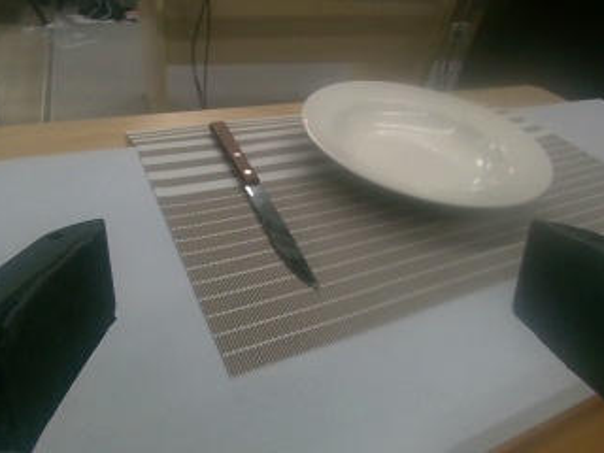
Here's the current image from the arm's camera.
the wooden-handled knife @ 261,201 → the white plate @ 427,138 length	202 millimetres
the wooden-handled knife @ 261,201 distance to camera	308 millimetres
the white plate @ 427,138 behind the surface at 440,291 (depth)	149 millimetres
viewer distance to the surface at 587,151	473 millimetres
the surface at 65,180 camera range	291 millimetres
lens-to-surface at 452,159 distance	392 millimetres
measured depth of the surface at 563,187	400 millimetres
